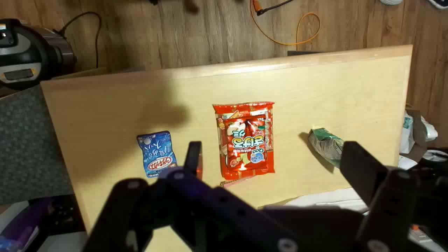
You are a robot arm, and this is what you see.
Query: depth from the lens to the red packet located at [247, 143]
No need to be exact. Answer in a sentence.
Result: Its depth is about 0.65 m.
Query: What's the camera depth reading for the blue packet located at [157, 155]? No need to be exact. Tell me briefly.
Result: 0.66 m.
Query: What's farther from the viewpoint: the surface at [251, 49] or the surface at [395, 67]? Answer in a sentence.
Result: The surface at [251, 49] is the more distant one.
